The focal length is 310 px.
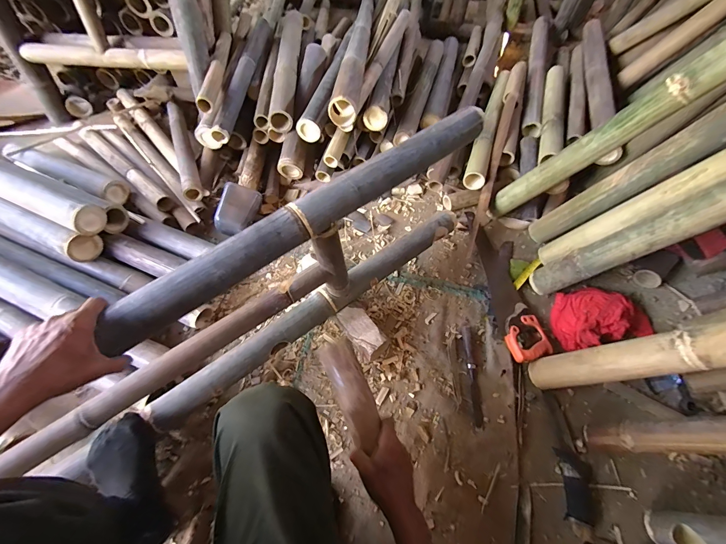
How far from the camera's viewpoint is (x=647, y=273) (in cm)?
87.0

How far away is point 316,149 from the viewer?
1.039m

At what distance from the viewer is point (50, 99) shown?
3.955 feet

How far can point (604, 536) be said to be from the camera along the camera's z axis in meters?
0.608

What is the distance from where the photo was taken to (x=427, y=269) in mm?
928

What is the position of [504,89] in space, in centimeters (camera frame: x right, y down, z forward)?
(51.8, -67.2, 115.3)

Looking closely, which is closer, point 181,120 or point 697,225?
point 697,225

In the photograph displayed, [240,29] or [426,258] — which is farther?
[240,29]

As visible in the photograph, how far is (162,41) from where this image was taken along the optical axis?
1.085 m

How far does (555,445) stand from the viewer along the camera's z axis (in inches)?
27.24

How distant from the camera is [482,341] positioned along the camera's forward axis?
0.814 m

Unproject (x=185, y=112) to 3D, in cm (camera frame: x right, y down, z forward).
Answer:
(-70.1, -63.3, 124.4)

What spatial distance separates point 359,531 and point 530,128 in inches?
50.03

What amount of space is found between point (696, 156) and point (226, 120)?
3.789 ft

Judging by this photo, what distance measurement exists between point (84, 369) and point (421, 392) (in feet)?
2.059

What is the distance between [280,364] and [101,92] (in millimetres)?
1392

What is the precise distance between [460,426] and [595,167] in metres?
0.936

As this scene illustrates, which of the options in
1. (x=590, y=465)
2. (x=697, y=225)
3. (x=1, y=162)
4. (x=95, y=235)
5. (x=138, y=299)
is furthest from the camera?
(x=1, y=162)

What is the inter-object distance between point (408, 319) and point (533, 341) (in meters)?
0.315

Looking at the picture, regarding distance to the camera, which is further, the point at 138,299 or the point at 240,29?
the point at 240,29

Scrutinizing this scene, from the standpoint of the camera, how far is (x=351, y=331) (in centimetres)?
77.3

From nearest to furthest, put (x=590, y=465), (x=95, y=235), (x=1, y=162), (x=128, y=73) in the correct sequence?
(x=590, y=465) < (x=95, y=235) < (x=1, y=162) < (x=128, y=73)

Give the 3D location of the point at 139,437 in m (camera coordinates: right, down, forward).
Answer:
(-0.415, 0.307, 0.583)
